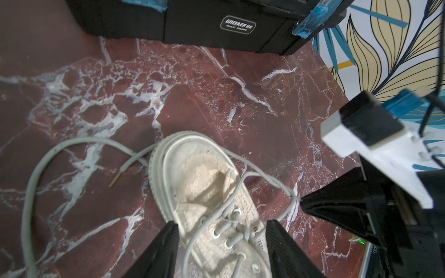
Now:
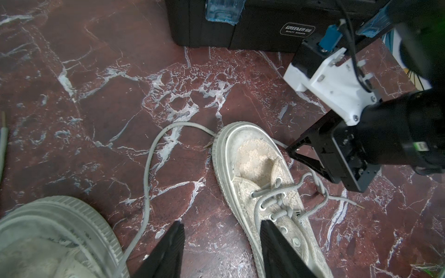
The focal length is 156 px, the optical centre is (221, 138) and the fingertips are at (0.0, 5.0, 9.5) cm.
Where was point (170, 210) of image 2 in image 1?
[91, 267]
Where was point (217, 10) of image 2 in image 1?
out of view
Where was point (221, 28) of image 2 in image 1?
[147, 15]
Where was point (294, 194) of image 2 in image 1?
[250, 207]
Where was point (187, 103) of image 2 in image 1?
[108, 112]
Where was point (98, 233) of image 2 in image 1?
out of view
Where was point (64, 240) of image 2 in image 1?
out of view
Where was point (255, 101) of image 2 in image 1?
[201, 104]
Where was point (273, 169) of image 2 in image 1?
[225, 184]
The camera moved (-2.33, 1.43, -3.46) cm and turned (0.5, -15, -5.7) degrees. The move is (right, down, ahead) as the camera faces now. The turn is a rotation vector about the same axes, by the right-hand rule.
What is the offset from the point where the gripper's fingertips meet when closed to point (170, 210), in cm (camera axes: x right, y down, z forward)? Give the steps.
Match in image 1: (91, 267)
Lens distortion: small
Corrected for the turn = (91, 267) rotated by (-0.5, 15, 5.7) degrees = (139, 238)
Disparity in x = 139 - 170 = -31 px
Pixels from centre = 139 - 221 = -82 px
Depth = (focal length * move right - pixels from centre * move ahead) / disparity = (156 * (-2.33) - (-82) * (-3.46)) / (-31) = (-363.48 - 283.72) / (-31) = -647.2 / (-31) = 20.9 cm
Right of the camera: about -6.9 cm
Down from the camera: about 9.1 cm
From the fingertips = (right, down, depth) - fingertips = (-6.9, 9.1, 20.9) - (0.0, 5.0, 9.5) = (-6.9, 4.1, 11.4) cm
Would the fingertips close on that exact spot? no
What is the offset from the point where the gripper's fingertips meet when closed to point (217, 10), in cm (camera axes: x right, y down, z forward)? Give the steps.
Match in image 1: out of view, so can't triangulate
Depth: about 19.6 cm
Right of the camera: about -0.5 cm
Down from the camera: about -15.1 cm
From the fingertips = (right, down, depth) - fingertips = (-0.5, -15.1, 19.6) - (0.0, 5.0, 9.5) = (-0.5, -20.1, 10.1) cm
Would the fingertips close on that exact spot? no
